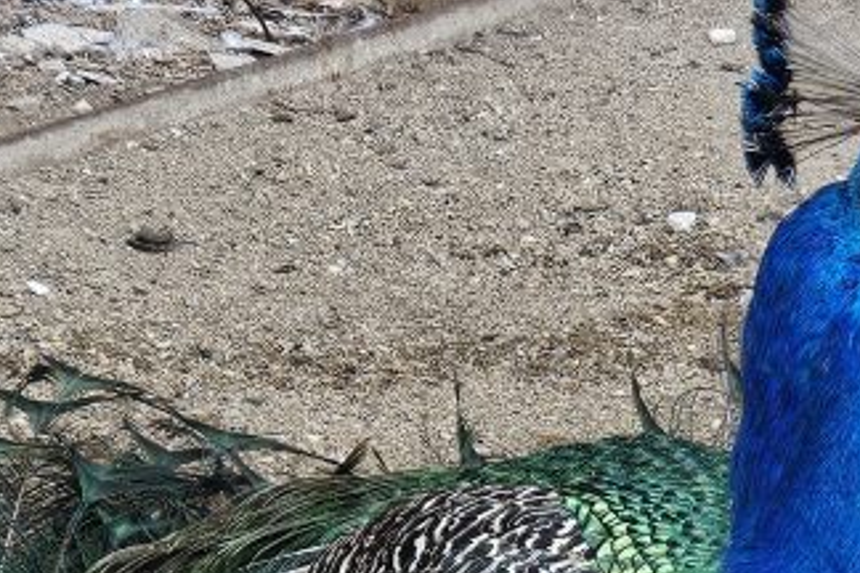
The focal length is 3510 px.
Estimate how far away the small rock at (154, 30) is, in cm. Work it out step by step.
Endpoints: (108, 42), (201, 42)
Real size: about 17.5 cm
Apparent size = 201 - 108 = 93 px
Depth = focal length * real size / apparent size = 3510 * 17.5 / 93 = 660.5 cm
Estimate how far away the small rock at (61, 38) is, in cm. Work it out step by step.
Endpoints: (21, 46), (112, 33)
Real size: about 17.0 cm
Apparent size = sqrt((112 - 21)^2 + (46 - 33)^2) = 92 px
Depth = focal length * real size / apparent size = 3510 * 17.0 / 92 = 648.6 cm
